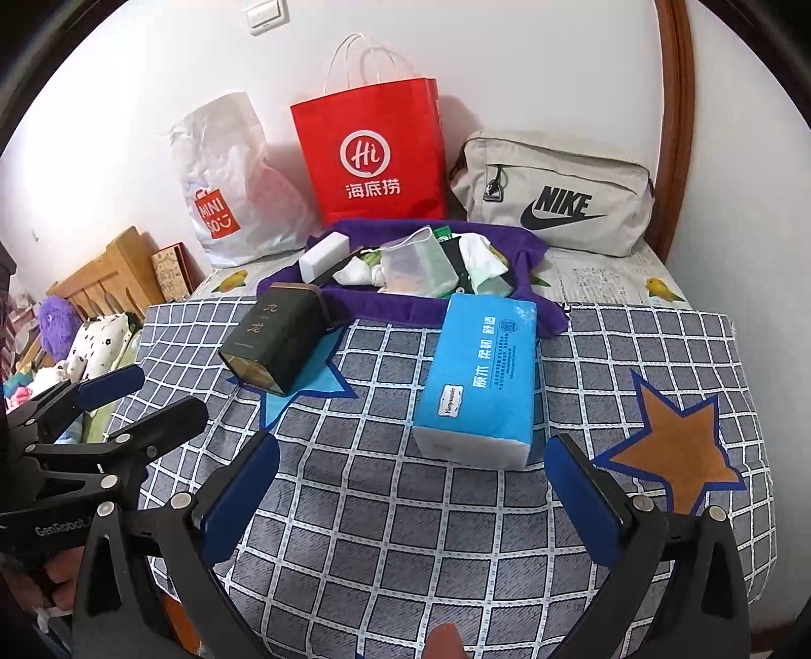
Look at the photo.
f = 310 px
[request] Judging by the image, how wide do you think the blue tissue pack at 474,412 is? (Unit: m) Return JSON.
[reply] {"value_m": 0.084}
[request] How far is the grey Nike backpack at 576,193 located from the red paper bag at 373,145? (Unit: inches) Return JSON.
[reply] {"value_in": 12.9}
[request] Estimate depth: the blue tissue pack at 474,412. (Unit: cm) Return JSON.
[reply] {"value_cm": 21.7}
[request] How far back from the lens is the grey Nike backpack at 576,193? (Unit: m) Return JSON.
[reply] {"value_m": 0.396}
